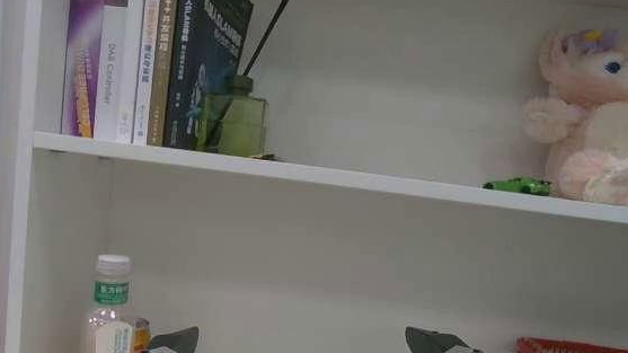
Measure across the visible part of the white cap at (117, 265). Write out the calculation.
Actual size ≈ 4.0 cm
Endpoints: (96, 265), (130, 265)
Size in pixels = 130 - 96 = 34 px
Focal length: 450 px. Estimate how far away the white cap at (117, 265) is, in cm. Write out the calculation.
Distance = focal length · actual size / size in pixels = 450 · 4.0 / 34 = 52.9 cm
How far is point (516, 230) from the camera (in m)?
0.75
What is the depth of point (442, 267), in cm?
76.2
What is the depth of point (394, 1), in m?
0.72
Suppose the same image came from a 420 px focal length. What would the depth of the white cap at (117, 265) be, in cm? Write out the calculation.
Distance = focal length · actual size / size in pixels = 420 · 4.0 / 34 = 49.4 cm
